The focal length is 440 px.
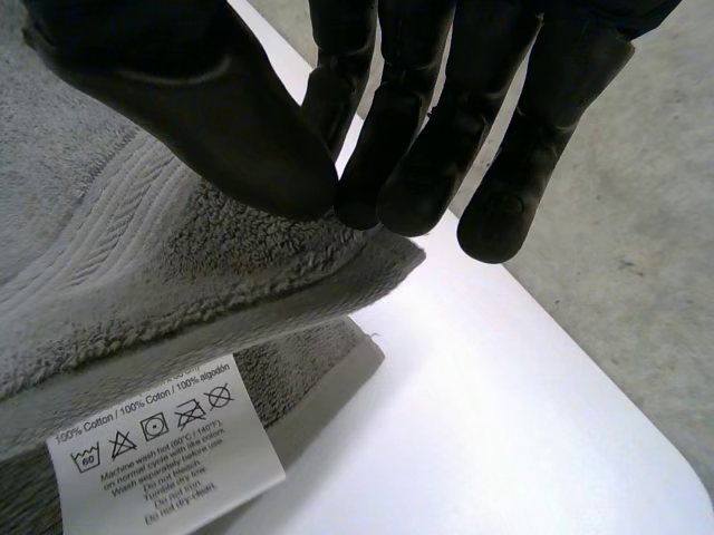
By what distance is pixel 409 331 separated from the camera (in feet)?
1.09

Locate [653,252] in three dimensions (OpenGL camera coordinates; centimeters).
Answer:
(33.9, 1.3, -49.2)

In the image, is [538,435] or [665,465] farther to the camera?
[665,465]

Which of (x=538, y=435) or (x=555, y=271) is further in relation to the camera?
(x=555, y=271)

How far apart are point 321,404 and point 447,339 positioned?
15.3cm

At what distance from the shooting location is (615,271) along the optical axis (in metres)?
0.52

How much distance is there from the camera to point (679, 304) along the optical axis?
488 millimetres

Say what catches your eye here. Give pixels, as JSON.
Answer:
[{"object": "white care label", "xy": [169, 447]}]

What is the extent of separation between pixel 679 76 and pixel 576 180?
138 millimetres

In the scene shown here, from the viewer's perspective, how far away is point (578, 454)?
36.7 cm

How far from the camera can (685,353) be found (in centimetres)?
49.4

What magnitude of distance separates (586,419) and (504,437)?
0.15 metres

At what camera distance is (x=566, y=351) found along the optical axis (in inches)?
19.76

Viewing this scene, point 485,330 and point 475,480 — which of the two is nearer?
point 475,480

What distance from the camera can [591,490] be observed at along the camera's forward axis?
0.34 metres

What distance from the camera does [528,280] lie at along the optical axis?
0.57m

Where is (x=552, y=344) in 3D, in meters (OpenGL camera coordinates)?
(0.226, -0.092, -0.495)

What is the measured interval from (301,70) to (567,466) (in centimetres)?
58.9
